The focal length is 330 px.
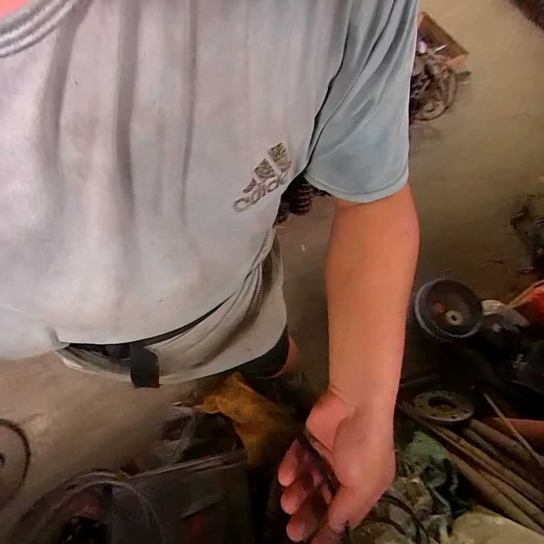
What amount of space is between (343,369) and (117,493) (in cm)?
127.8

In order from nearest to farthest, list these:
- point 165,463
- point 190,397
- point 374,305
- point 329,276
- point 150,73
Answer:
point 150,73
point 374,305
point 329,276
point 165,463
point 190,397

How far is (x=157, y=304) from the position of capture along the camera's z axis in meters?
0.328

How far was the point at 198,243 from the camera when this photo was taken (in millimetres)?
283

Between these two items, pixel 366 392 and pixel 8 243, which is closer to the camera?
pixel 8 243

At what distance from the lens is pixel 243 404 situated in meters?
1.268

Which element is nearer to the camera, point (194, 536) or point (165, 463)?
point (194, 536)

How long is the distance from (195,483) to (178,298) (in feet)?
3.680

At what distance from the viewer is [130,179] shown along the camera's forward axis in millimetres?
216

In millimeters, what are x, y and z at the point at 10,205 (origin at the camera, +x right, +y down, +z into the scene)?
(-157, -40, 200)

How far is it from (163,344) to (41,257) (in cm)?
18.0

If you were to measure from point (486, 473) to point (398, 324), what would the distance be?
1.127 m

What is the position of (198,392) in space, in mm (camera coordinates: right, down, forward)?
(-301, 495, 1371)

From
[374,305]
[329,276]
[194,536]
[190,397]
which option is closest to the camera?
[374,305]

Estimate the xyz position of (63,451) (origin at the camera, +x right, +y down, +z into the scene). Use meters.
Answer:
(-0.830, 0.715, 1.322)

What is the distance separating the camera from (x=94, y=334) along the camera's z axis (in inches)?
13.08

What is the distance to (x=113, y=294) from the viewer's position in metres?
0.292

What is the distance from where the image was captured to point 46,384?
4.693 feet

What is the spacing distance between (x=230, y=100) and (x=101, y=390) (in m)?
1.514

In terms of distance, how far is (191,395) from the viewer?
1.370 meters

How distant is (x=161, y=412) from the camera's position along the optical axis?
135.0 centimetres

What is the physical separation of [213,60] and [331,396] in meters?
0.310

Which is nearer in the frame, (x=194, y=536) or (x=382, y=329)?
(x=382, y=329)
